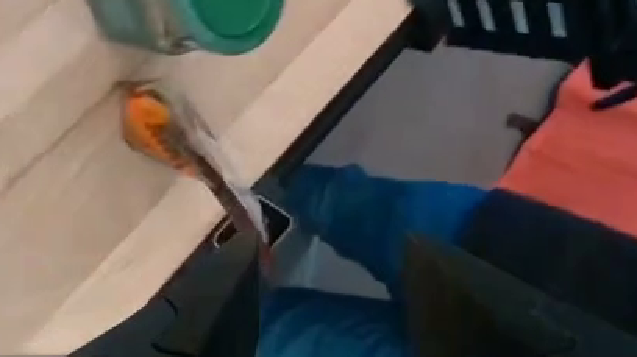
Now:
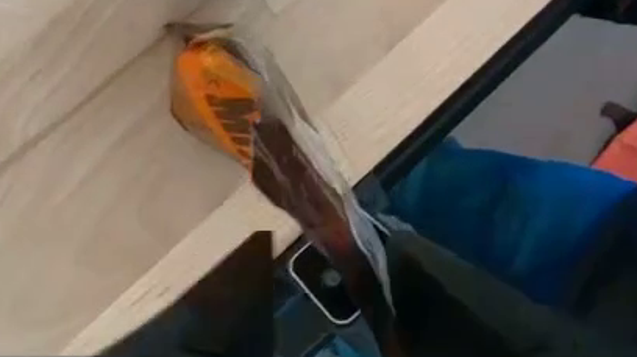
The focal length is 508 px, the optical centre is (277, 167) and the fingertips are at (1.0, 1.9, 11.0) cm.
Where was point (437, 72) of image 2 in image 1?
[306, 99]
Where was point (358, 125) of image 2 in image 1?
[253, 140]
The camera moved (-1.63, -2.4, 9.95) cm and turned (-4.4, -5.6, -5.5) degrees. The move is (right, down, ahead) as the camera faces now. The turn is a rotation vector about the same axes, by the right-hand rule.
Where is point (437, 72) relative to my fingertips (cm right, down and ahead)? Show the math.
In image 1: (306, 99)
Lens distortion: small
Without the rotation = (306, 99) rotated by (4.4, 5.6, 5.5) degrees = (365, 63)
Parallax in x = 365 - 437 = -72 px
Pixels from centre = 365 - 277 = 88 px
Depth = (focal length * move right - pixels from centre * move ahead) / parallax = (508 * (-1.63) - 88 * 9.95) / (-72) = (-828.04 - 875.6) / (-72) = -1703.64 / (-72) = 23.7 cm
Right of the camera = (x - centre x) * depth / focal length = (437 - 277) * 23.7 / 508 = 7.5 cm
Down from the camera = (y - centre y) * depth / focal length = (72 - 167) * 23.7 / 508 = -4.4 cm
From the fingertips = (right, down, depth) - fingertips = (7.5, -4.4, 23.7) - (1.0, 1.9, 11.0) = (6.5, -6.3, 12.7) cm
Is that point where the fingertips would close? no
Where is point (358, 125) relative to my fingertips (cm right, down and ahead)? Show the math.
In image 1: (253, 140)
Lens distortion: small
Without the rotation = (253, 140) rotated by (4.4, 5.6, 5.5) degrees = (307, 101)
Parallax in x = 307 - 358 = -51 px
Pixels from centre = 307 - 277 = 30 px
Depth = (focal length * move right - pixels from centre * move ahead) / parallax = (508 * (-1.63) - 30 * 9.95) / (-51) = (-828.04 - 298.5) / (-51) = -1126.54 / (-51) = 22.1 cm
Right of the camera = (x - centre x) * depth / focal length = (358 - 277) * 22.1 / 508 = 3.5 cm
Down from the camera = (y - centre y) * depth / focal length = (125 - 167) * 22.1 / 508 = -1.8 cm
From the fingertips = (right, down, depth) - fingertips = (3.5, -1.8, 22.1) - (1.0, 1.9, 11.0) = (2.5, -3.7, 11.1) cm
Is that point where the fingertips would close? no
